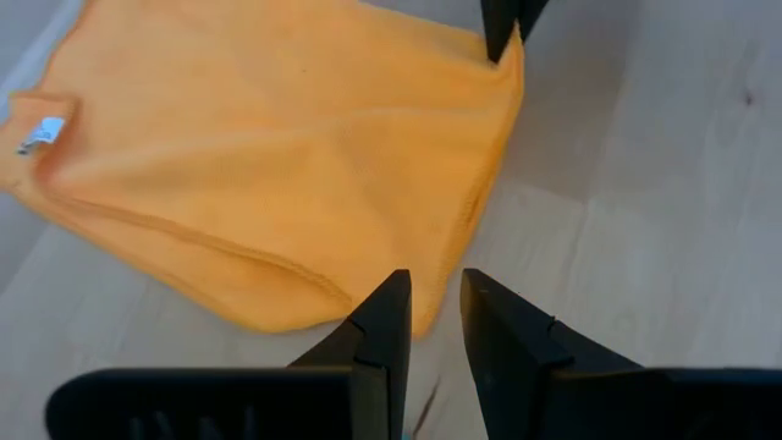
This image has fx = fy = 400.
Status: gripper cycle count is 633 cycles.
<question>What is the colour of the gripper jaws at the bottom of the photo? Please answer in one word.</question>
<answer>Black</answer>
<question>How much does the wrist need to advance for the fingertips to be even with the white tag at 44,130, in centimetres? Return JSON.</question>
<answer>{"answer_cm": 15.2}</answer>
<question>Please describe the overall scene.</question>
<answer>An orange cloth with a small white tag lies on a pale surface with a wood-like grain. A dark object touches the cloth near its upper right corner, and a pair of black gripper jaws is visible at the bottom of the view.</answer>
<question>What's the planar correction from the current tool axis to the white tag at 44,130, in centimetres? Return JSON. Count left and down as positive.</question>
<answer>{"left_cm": 22.9, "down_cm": -2.7}</answer>
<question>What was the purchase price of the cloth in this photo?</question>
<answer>The purchase price of the cloth cannot be determined from the photo.</answer>
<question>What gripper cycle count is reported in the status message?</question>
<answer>633 cycles</answer>
